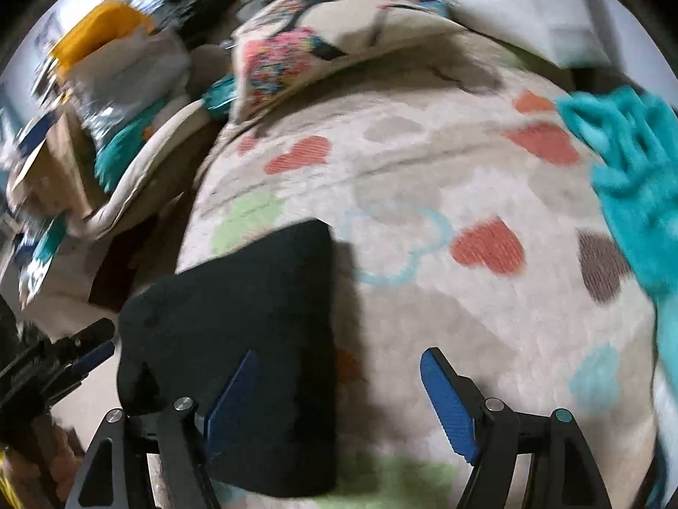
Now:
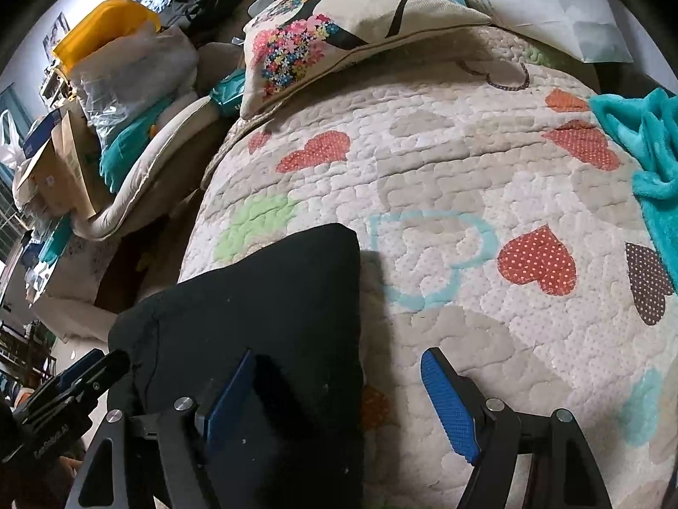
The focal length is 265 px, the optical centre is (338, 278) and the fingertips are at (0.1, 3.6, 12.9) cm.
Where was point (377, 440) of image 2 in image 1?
[348, 394]
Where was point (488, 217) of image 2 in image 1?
[444, 209]
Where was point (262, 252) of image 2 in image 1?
[254, 244]
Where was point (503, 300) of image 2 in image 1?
[455, 280]
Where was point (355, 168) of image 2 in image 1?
[333, 170]
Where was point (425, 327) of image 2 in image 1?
[389, 302]
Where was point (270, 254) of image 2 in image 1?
[261, 243]
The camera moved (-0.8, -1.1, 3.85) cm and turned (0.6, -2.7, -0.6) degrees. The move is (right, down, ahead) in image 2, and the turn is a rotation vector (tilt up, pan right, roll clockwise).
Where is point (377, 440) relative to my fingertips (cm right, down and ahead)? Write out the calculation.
Same point in image 1: (348, 394)
Lens distortion: too large to triangulate
Depth ≈ 13.1 cm
Right of the camera ≈ 2.2 cm
Down from the camera ≈ 9.3 cm
Offset = (right, down, depth) - fingertips = (2.2, 9.3, 13.1) - (0.1, 3.6, 12.9) = (2.1, 5.7, 0.2) cm
Between the fingers? no
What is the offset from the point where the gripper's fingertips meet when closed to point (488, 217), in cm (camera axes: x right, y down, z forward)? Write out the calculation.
Same point in image 1: (444, 209)
Lens distortion: too large to triangulate
Depth ≈ 17.6 cm
Right of the camera ≈ 11.5 cm
Down from the camera ≈ -4.8 cm
Offset = (right, down, depth) - fingertips = (11.5, -4.8, 17.6) - (0.1, 3.6, 12.9) = (11.4, -8.4, 4.7) cm
Between the fingers? no
